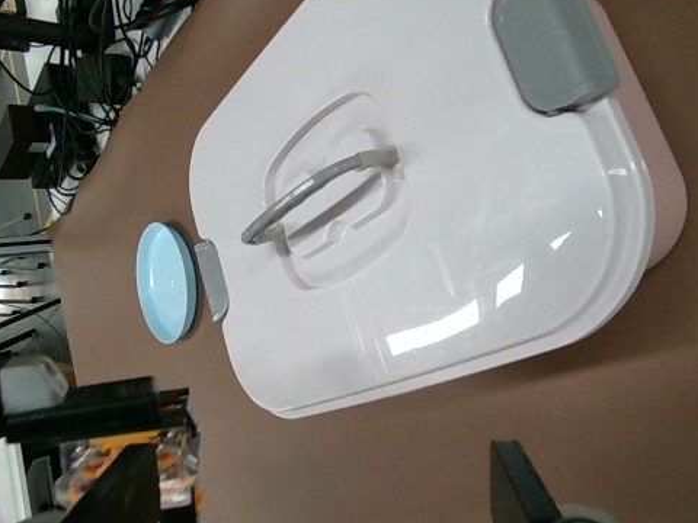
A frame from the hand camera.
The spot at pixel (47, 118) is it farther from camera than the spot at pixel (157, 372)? yes
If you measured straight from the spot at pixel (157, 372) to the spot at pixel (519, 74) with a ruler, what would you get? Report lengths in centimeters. 86.3
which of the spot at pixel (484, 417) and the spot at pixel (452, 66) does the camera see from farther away spot at pixel (484, 417)
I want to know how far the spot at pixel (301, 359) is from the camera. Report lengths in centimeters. 36.7
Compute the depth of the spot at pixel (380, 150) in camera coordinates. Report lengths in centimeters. 29.3
